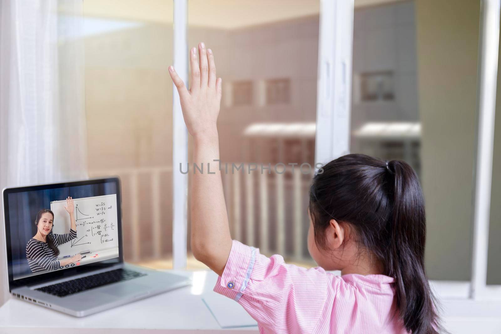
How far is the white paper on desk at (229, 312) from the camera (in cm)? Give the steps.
Endpoints: (202, 297), (257, 326)
Physical size ≈ 15.9 cm
Size in pixels = √((257 − 202)² + (326 − 297)²) = 62 px
Focal length ≈ 400 px
Depth = focal length × physical size ÷ size in pixels = 400 × 15.9 ÷ 62 = 102.6 cm
